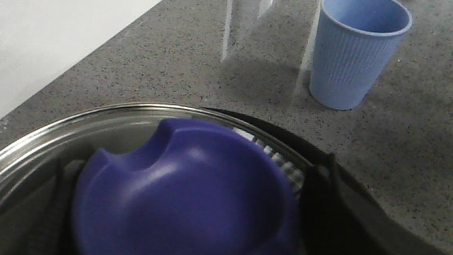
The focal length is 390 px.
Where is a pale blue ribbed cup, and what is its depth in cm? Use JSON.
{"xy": [360, 56], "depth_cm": 35.9}
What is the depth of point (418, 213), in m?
0.328
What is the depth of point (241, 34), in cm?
51.6
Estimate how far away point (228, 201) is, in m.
0.100
